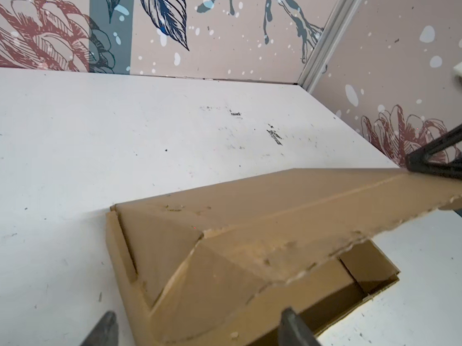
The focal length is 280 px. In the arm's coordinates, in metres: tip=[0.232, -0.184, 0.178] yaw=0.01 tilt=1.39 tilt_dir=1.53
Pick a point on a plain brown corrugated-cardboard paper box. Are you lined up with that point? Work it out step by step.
Plain brown corrugated-cardboard paper box: at (305, 253)
Where the gripper would land, going straight down: below the image
Error right in the image ≈ 0.046 m
Error up in the image ≈ 0.029 m
Image right, in the arm's axes = (cos(yaw), sin(yaw)) = (cos(0.01), sin(0.01)) = (1.000, 0.010)
Image up, in the arm's axes = (-sin(yaw), cos(yaw)) = (-0.010, 1.000)
Move = error right * image right + error up * image up = 0.046 * (1.000, 0.010) + 0.029 * (-0.010, 1.000) = (0.046, 0.029) m
New position = tip + move = (0.232, -0.184) + (0.046, 0.029) = (0.278, -0.155) m
Distance to move = sqrt(0.046^2 + 0.029^2) = 0.054 m
Lined up (within 0.02 m)? 0.054 >= 0.02, so no
